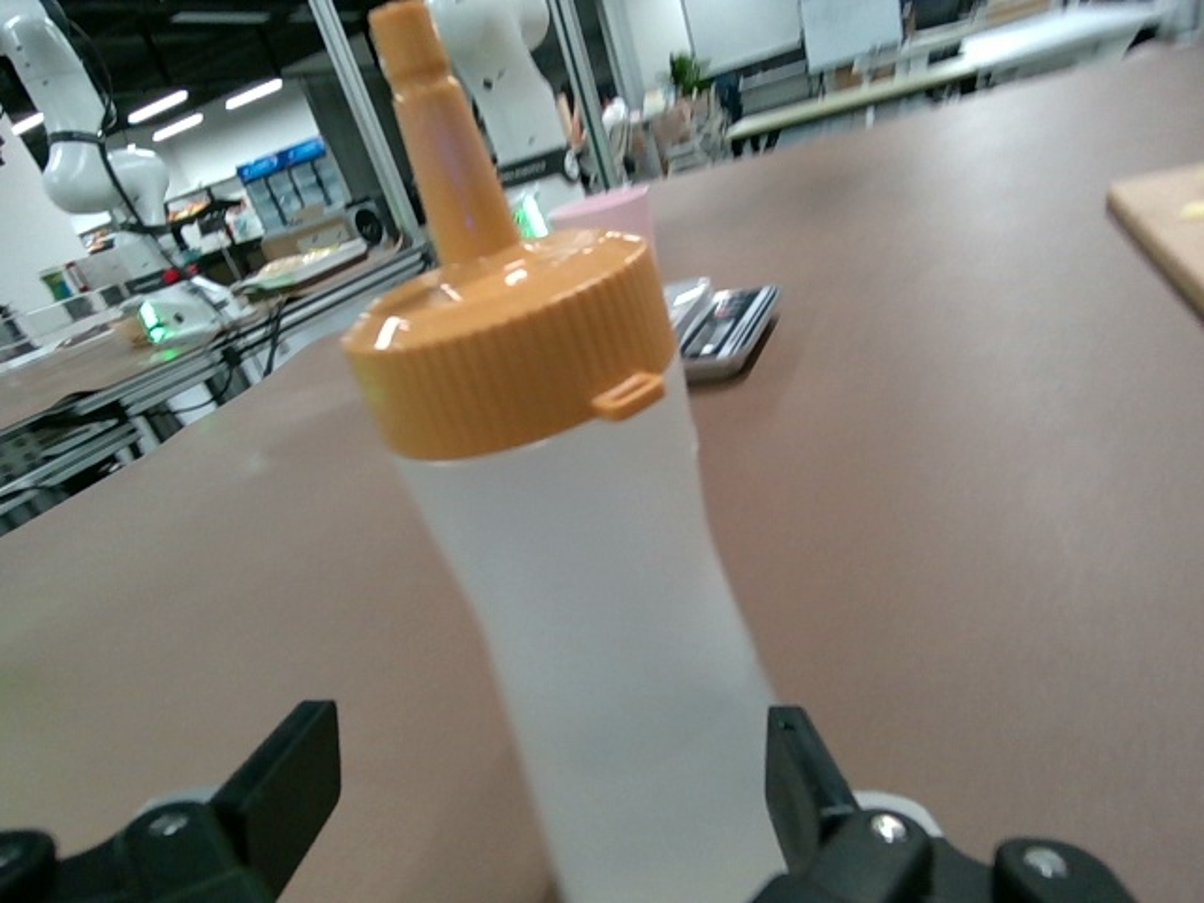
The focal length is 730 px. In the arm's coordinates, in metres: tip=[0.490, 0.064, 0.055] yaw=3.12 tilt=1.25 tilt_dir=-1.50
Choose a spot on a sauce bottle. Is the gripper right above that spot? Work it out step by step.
Sauce bottle: at (602, 621)
Going straight down, the gripper lands at: (558, 719)
Offset right in the image ≈ 0.021 m
Offset up in the image ≈ -0.017 m (as if seen from straight overhead; perspective puts the point's pixel above the landing spot)
Image right, in the arm's axes = (cos(yaw), sin(yaw)) = (cos(3.12), sin(3.12)) = (-1.000, 0.022)
Image up, in the arm's axes = (-sin(yaw), cos(yaw)) = (-0.022, -1.000)
Move = offset right * image right + offset up * image up = 0.021 * (-1.000, 0.022) + (-0.017) * (-0.022, -1.000) = (-0.021, 0.017) m
Target = tip + move = (0.490, 0.064) + (-0.021, 0.017) = (0.469, 0.081) m
Length of the move = sqrt((-0.021)^2 + 0.017^2) = 0.027 m
Lined up (within 0.02 m)? 0.027 >= 0.02, so no
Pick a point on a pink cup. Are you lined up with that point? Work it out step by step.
Pink cup: at (614, 204)
Going straight down, the gripper lands at: (558, 719)
Offset right in the image ≈ 0.040 m
Offset up in the image ≈ 0.401 m
Image right, in the arm's axes = (cos(yaw), sin(yaw)) = (cos(3.12), sin(3.12)) = (-1.000, 0.022)
Image up, in the arm's axes = (-sin(yaw), cos(yaw)) = (-0.022, -1.000)
Move = offset right * image right + offset up * image up = 0.040 * (-1.000, 0.022) + 0.401 * (-0.022, -1.000) = (-0.049, -0.400) m
Target = tip + move = (0.490, 0.064) + (-0.049, -0.400) = (0.441, -0.336) m
Length of the move = sqrt((-0.049)^2 + (-0.400)^2) = 0.403 m
Lined up (within 0.02 m)? 0.403 >= 0.02, so no
